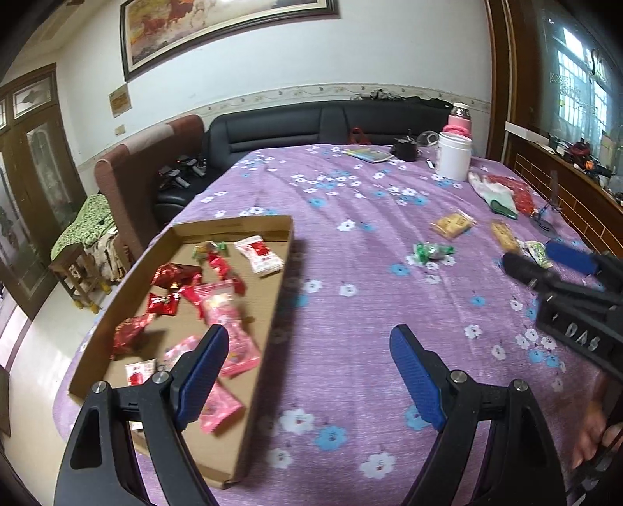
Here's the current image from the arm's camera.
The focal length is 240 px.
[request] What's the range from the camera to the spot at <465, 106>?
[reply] Roughly 425 mm from the viewpoint.
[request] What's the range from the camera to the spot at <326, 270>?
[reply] Roughly 286 mm from the viewpoint.
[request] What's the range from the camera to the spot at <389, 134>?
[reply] Roughly 1322 mm from the viewpoint.
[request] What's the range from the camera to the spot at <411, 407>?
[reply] Roughly 155 mm from the viewpoint.
